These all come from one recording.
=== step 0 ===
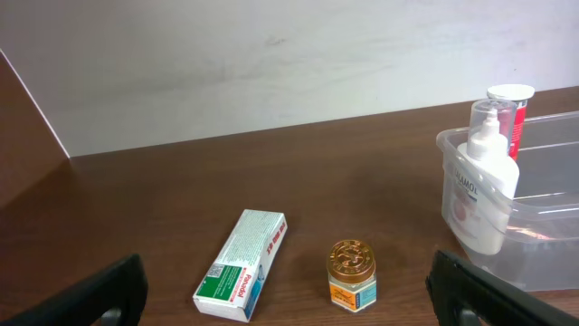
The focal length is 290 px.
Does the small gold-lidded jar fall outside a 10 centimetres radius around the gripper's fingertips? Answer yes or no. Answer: Yes
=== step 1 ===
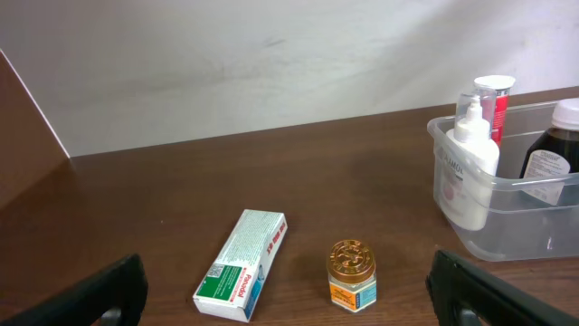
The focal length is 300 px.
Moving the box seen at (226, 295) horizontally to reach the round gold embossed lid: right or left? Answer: Right
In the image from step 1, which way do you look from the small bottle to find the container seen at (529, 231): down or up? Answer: Down
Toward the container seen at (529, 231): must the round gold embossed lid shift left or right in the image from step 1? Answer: Right
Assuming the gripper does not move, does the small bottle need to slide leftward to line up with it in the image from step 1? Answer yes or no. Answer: Yes
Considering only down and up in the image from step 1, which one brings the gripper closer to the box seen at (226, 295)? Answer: Down
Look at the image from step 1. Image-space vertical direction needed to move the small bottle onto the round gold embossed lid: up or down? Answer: Down
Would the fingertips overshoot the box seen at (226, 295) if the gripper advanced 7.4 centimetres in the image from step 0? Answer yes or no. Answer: No
